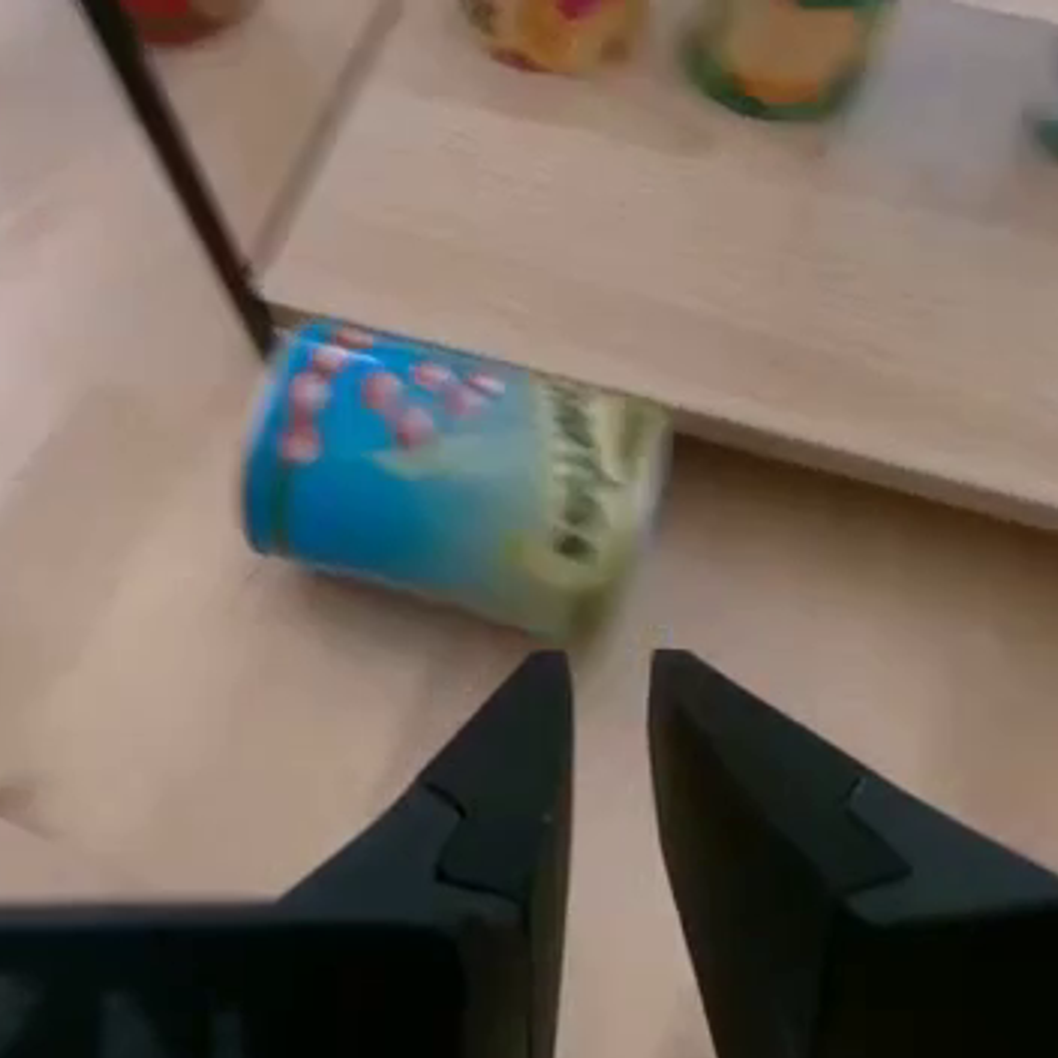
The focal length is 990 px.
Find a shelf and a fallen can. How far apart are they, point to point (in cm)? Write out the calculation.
Shelf: at (981, 359), depth ≈ 27.8 cm
Fallen can: at (449, 476), depth ≈ 23.6 cm
Offset in the image plane ≈ 15.2 cm
Depth offset = 27.8 − 23.6 = 4.2 cm
Straight-line distance = √(offset in the image plane² + depth offset²) = √(15.2² + 4.2²) = 15.8 cm
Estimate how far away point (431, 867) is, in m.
0.06
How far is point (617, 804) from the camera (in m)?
0.27
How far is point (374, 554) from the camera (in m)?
0.25
